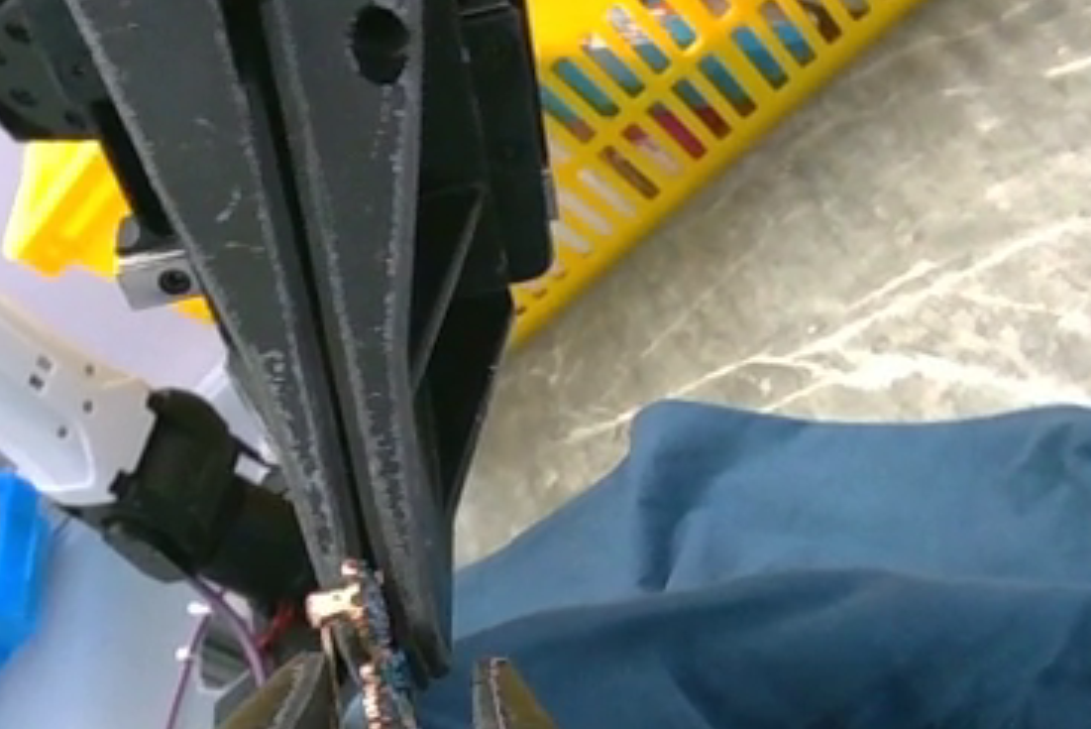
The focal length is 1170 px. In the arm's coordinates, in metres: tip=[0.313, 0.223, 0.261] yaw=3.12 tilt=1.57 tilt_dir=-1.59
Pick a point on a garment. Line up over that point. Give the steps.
Garment: at (961, 694)
Where the gripper would land: (410, 691)
Error right in the image ~ 0.016 m
Error up in the image ~ 0.064 m
Image right, in the arm's axes = (cos(yaw), sin(yaw)) = (cos(3.12), sin(3.12)) = (-1.000, 0.022)
Image up, in the arm's axes = (-sin(yaw), cos(yaw)) = (-0.022, -1.000)
Move = error right * image right + error up * image up = 0.016 * (-1.000, 0.022) + 0.064 * (-0.022, -1.000) = (-0.017, -0.064) m
Target = tip + move = (0.313, 0.223) + (-0.017, -0.064) = (0.296, 0.159) m
Distance to move = sqrt((-0.017)**2 + (-0.064)**2) = 0.066 m
Lined up before the move (within 0.02 m)? 0.066 >= 0.02, so no
